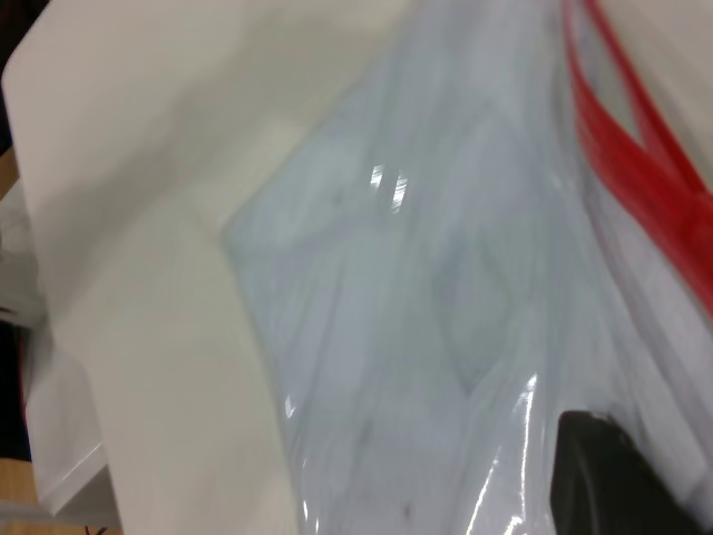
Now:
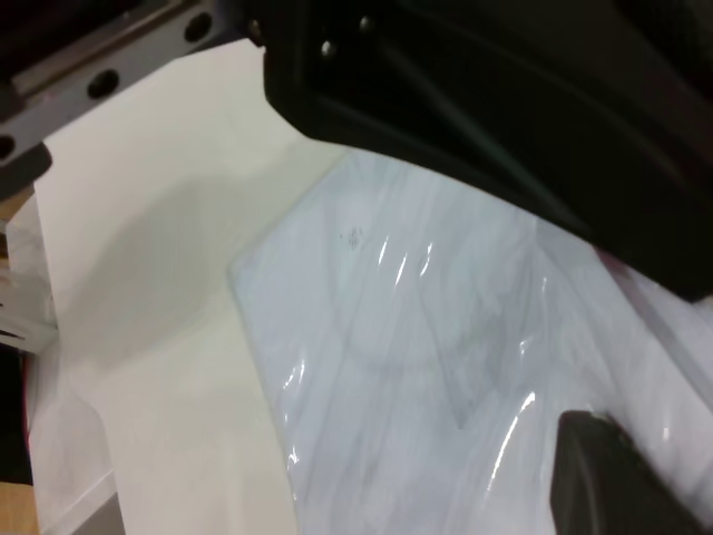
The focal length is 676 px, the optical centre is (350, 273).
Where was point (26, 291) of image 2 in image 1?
[17, 268]
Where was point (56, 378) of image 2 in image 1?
[50, 352]
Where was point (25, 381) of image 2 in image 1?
[19, 357]
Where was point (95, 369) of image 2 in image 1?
[78, 322]
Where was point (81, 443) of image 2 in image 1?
[76, 414]
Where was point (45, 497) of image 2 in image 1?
[42, 471]
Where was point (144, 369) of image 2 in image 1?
[124, 319]
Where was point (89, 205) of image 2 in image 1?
[69, 166]
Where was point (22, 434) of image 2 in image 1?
[19, 406]
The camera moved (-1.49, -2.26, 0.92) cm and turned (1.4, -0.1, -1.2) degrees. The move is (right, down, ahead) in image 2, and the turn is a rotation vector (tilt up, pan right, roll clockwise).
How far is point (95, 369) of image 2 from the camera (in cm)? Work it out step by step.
Match in image 1: (78, 322)
Lens distortion: small
Corrected for the turn = (78, 322) rotated by (-1.4, 0.1, 1.2) degrees = (78, 333)
Parallax in y = 333 − 369 = -36 px
Pixels from centre = 333 − 273 = 60 px
Depth = (focal length × move down − pixels from centre × move ahead) / parallax = (676 × (-2.26) − 60 × 0.92) / (-36) = (-1527.76 − 55.2) / (-36) = -1582.96 / (-36) = 44.0 cm
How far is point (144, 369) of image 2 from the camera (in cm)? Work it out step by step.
Match in image 1: (124, 319)
Lens distortion: small
Corrected for the turn = (124, 319) rotated by (-1.4, 0.1, 1.2) degrees = (124, 331)
Parallax in y = 331 − 369 = -38 px
Pixels from centre = 331 − 273 = 58 px
Depth = (focal length × move down − pixels from centre × move ahead) / parallax = (676 × (-2.26) − 58 × 0.92) / (-38) = (-1527.76 − 53.36) / (-38) = -1581.12 / (-38) = 41.6 cm
